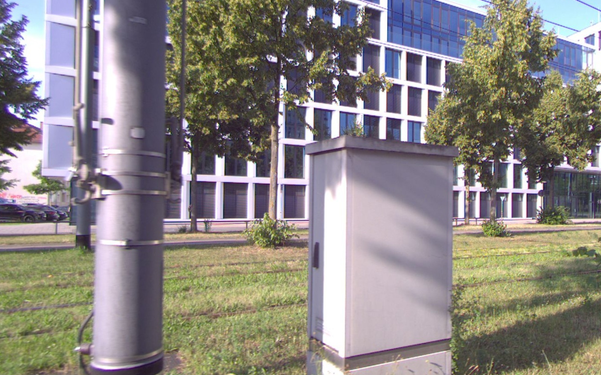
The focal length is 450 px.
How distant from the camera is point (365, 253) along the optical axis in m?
2.83

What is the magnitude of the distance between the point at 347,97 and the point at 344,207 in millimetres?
12402

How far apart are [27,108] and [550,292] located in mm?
23819

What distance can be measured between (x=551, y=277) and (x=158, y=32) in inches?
324

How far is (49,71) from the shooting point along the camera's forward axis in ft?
108

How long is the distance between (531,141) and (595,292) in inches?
1299

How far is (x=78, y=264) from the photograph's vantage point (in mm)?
9797

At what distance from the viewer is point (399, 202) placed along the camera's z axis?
117 inches

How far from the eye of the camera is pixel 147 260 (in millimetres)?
10759

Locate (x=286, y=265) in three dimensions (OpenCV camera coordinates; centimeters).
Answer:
(-29, 163, 986)

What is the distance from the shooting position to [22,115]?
22.5 m

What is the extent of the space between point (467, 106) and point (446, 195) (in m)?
15.9

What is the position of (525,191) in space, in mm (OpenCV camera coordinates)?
(28003, 477, 54571)

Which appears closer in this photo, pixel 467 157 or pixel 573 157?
pixel 467 157

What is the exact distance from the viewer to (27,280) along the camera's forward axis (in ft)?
26.3

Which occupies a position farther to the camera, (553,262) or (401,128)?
(401,128)

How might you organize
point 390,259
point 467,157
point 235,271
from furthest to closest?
point 467,157, point 235,271, point 390,259

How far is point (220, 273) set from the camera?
8.83 m

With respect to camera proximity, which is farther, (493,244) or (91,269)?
(493,244)

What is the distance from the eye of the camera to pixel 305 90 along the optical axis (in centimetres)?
1397

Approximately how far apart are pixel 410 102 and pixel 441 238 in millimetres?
45980

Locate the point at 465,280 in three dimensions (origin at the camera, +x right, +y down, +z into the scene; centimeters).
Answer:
(304, 163, 809)

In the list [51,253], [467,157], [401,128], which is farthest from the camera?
[401,128]
